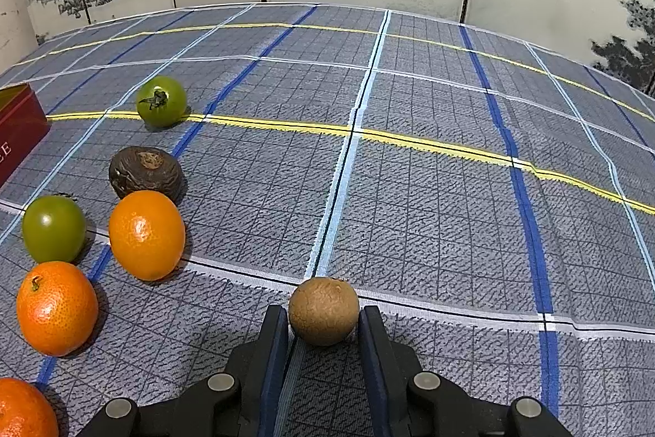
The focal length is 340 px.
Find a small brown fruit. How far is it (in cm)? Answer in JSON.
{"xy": [324, 307], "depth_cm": 10.9}
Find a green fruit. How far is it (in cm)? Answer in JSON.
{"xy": [161, 96], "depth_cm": 19.7}
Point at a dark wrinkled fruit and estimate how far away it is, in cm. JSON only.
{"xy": [136, 169], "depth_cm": 14.8}
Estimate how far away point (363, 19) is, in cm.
37.8
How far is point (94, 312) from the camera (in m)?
0.117
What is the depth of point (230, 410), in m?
0.072
